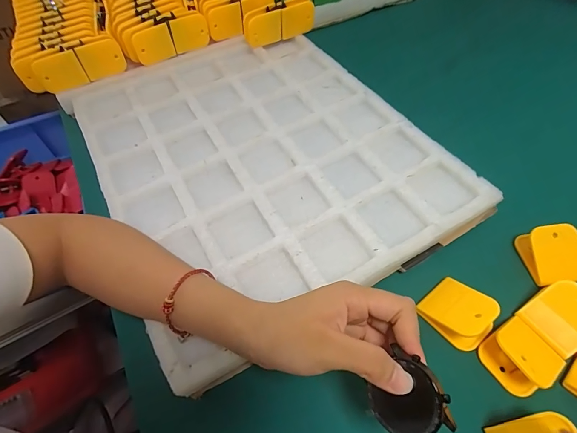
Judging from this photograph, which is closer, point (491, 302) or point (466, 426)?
point (466, 426)

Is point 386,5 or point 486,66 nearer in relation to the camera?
point 486,66

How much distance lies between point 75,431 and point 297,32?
0.660 m

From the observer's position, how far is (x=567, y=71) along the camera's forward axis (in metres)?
0.532

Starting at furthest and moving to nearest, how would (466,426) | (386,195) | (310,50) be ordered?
(310,50)
(386,195)
(466,426)

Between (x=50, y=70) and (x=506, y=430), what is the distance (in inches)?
24.31

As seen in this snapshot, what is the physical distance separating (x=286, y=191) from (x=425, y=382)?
22.7 cm

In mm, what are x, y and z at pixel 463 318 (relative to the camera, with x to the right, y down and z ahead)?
(149, 87, 287)

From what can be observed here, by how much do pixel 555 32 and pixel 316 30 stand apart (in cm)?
42.5

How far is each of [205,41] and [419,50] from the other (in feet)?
1.117

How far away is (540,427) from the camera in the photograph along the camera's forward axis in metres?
0.227

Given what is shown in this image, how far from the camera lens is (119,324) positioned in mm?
308

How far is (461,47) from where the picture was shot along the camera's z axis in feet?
1.853

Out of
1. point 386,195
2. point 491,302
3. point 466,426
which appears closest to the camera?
point 466,426

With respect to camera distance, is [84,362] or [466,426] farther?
[84,362]

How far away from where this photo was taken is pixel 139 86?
47.9 cm

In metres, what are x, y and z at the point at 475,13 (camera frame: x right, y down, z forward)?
(0.349, -0.379, 0.630)

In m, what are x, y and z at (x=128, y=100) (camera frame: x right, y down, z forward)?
(-0.220, -0.159, 0.464)

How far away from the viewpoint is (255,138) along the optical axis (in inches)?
16.10

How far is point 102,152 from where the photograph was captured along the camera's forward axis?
40.7 centimetres

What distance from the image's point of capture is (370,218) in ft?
1.165

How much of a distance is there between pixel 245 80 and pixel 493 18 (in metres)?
0.497

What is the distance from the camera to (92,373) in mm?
647
